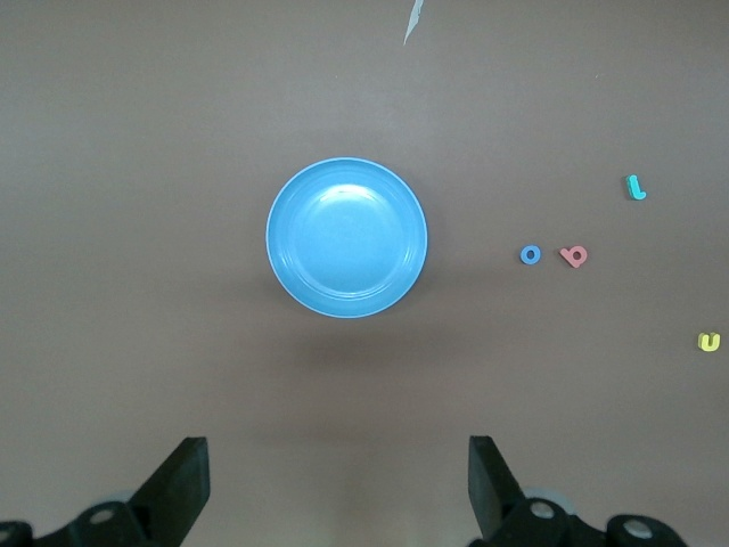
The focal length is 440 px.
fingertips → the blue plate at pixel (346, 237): 0.410 meters
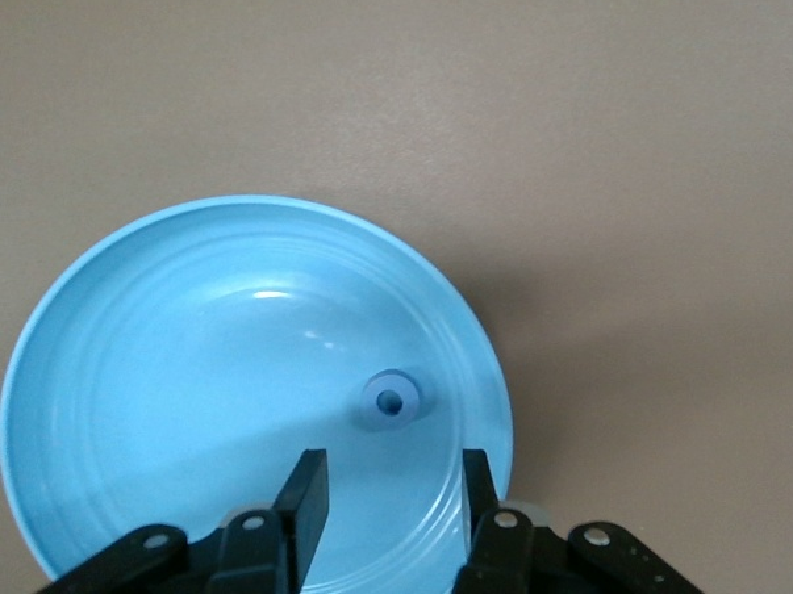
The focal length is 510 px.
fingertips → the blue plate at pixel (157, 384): 0.114 meters
